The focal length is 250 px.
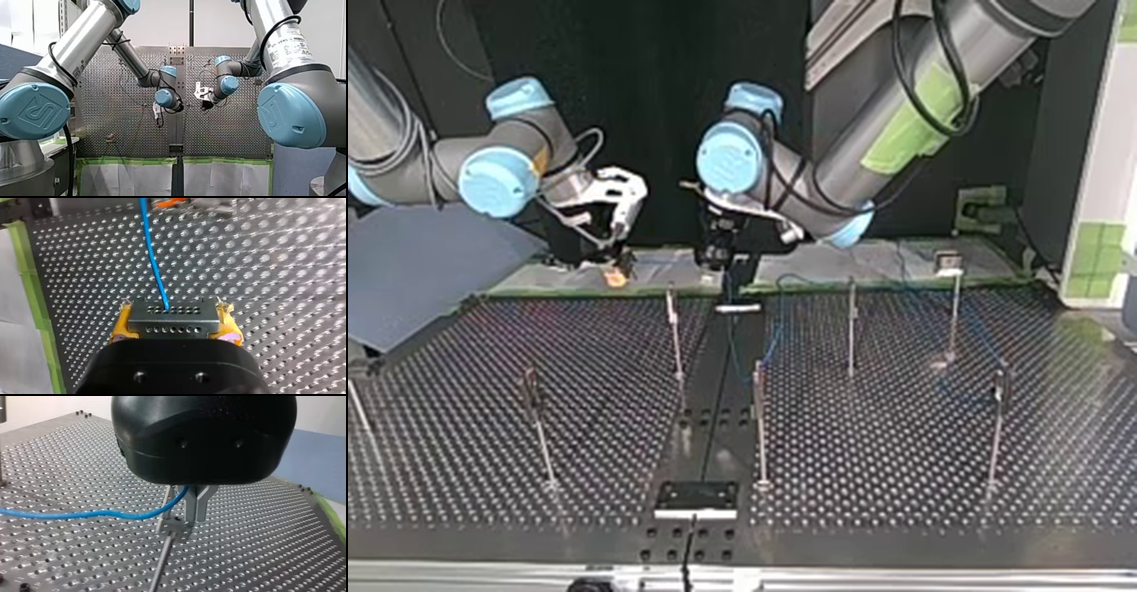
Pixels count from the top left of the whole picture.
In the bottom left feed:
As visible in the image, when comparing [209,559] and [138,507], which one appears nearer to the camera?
[209,559]

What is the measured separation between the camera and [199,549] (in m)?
0.40

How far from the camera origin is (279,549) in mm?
467

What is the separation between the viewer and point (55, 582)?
279 mm

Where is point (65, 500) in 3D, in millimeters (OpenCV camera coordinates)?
(-181, -3, 410)

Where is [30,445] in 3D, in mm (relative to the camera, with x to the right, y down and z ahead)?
(-312, -121, 535)

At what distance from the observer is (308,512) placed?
66.1 centimetres

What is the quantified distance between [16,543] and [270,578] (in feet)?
1.19

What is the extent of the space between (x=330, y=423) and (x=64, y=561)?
1.17m

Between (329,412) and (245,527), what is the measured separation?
2.831 feet

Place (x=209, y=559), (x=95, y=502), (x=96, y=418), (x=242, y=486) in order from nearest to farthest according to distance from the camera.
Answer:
(x=209, y=559)
(x=95, y=502)
(x=242, y=486)
(x=96, y=418)

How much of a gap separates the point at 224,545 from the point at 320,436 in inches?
33.36

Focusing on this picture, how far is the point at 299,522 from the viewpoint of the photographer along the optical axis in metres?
0.59

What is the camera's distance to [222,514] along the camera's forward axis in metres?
0.52

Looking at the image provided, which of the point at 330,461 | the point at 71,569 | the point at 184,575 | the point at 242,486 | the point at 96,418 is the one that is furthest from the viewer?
the point at 330,461

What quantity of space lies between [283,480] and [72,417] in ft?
2.35

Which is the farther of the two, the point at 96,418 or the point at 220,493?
the point at 96,418

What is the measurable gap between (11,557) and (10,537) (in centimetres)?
3.6

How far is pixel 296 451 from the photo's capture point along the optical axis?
42.42 inches

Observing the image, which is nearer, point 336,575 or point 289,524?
point 336,575

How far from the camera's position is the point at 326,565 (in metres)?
0.47

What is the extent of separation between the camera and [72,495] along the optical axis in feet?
1.40

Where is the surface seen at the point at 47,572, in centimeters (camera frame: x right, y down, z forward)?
(-14.8, 8.1, 28.8)
